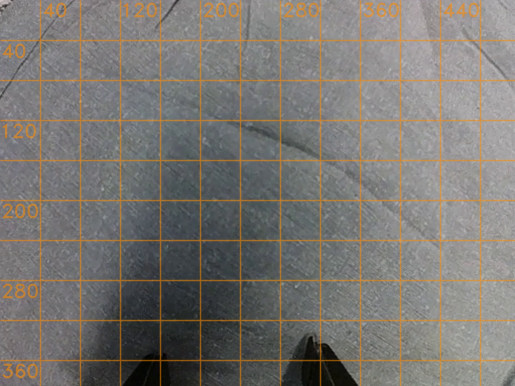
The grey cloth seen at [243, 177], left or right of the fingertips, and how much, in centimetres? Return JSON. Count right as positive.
{"right_cm": 0.5}
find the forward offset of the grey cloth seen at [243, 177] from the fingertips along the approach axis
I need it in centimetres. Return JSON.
{"answer_cm": 4.1}
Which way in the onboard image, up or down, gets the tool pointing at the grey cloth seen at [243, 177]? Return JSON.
{"answer": "up"}
